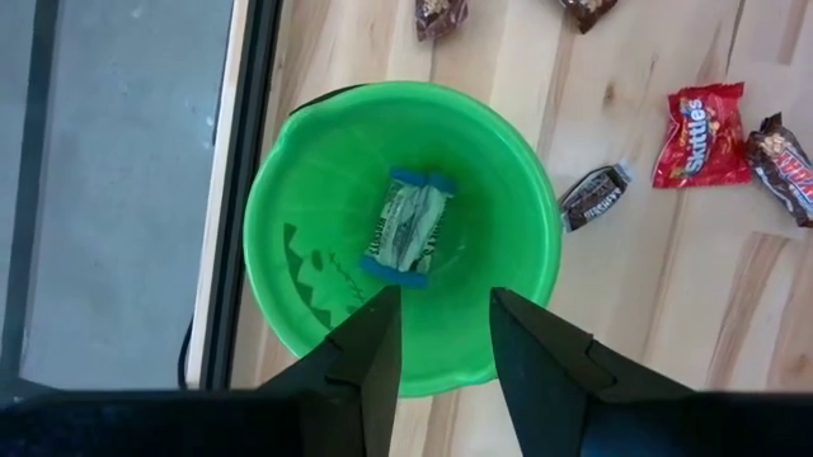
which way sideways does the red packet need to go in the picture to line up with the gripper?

left

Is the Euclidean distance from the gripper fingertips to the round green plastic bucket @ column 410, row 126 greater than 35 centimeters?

no

